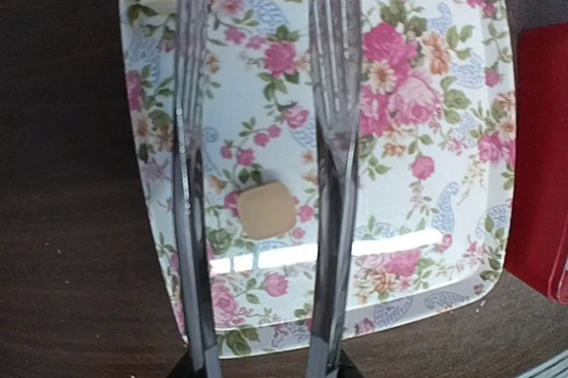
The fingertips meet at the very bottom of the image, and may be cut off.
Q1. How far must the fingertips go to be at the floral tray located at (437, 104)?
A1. Looks like 15.9cm.

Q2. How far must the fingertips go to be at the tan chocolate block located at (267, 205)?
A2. Looks like 8.1cm.

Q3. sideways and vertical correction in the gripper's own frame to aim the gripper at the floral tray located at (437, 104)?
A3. Move the gripper 9.7cm to the right and 6.5cm up.

